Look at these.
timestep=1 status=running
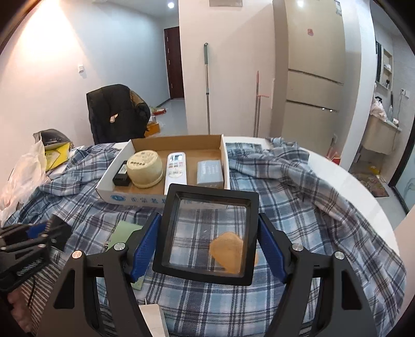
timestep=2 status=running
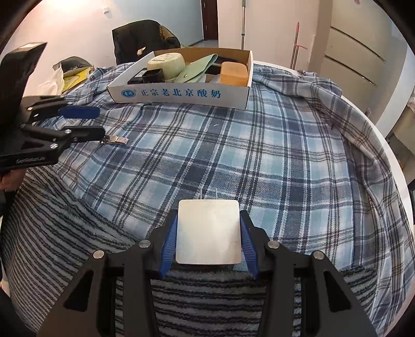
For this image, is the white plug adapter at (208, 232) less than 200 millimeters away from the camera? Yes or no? Yes
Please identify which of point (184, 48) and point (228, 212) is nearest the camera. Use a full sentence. Between point (184, 48) and point (228, 212), the lens is nearest to point (228, 212).
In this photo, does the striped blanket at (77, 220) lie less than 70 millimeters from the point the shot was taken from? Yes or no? No
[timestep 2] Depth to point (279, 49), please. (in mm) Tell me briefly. The z-distance from the camera to point (279, 49) is 1037 millimeters.
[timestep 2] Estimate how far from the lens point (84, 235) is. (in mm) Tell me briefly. Measured from the camera, point (84, 235) is 102 millimeters away.
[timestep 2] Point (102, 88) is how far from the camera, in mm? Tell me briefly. Point (102, 88) sits 284 millimeters from the camera.
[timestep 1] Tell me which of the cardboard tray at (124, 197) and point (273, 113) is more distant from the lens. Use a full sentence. Ranking the cardboard tray at (124, 197) and point (273, 113) by depth, the farther comes out as point (273, 113).
